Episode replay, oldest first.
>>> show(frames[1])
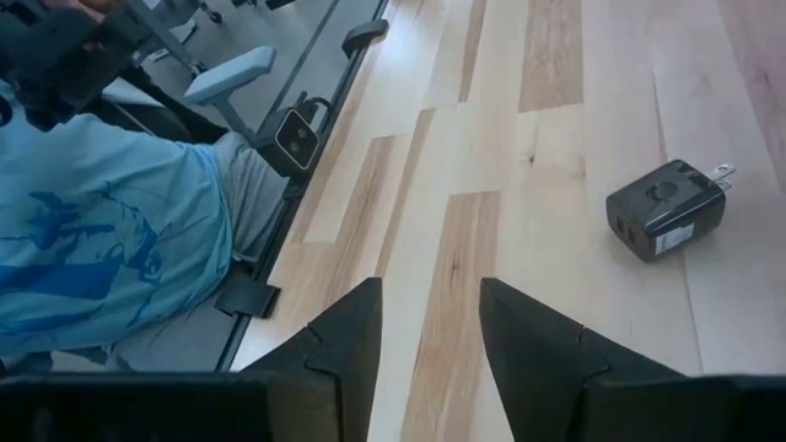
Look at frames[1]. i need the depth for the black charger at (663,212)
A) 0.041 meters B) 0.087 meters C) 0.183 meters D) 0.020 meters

C) 0.183 meters

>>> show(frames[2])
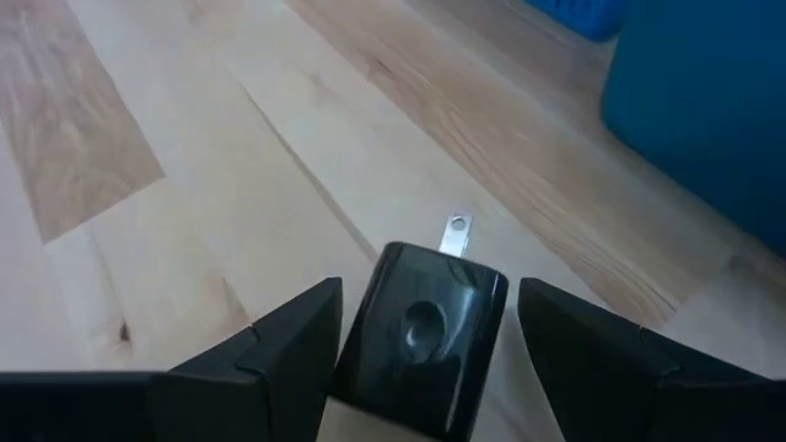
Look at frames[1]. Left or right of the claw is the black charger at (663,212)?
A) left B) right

B) right

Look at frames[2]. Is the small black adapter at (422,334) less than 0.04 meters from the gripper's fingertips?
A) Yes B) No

A) Yes

